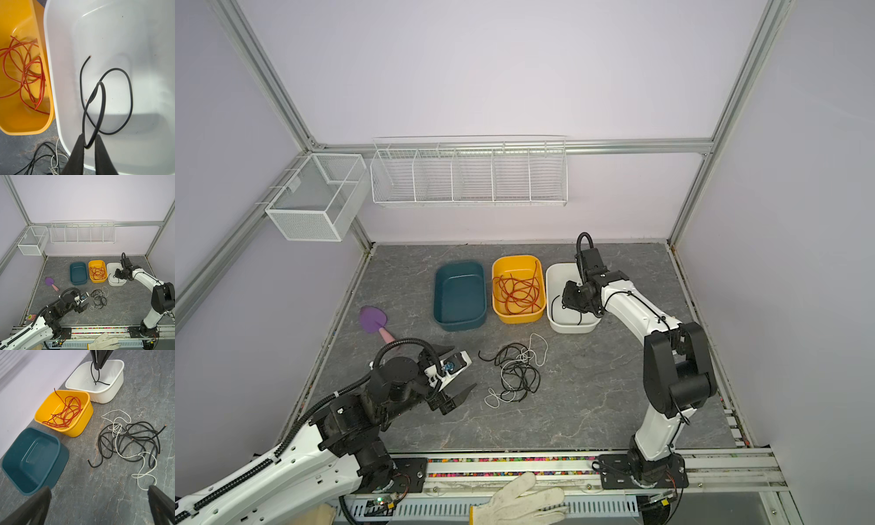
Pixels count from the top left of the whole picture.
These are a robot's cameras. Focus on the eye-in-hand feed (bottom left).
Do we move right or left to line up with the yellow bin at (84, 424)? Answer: Left, I think.
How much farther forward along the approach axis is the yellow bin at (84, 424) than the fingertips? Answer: The yellow bin at (84, 424): 26.6 centimeters.
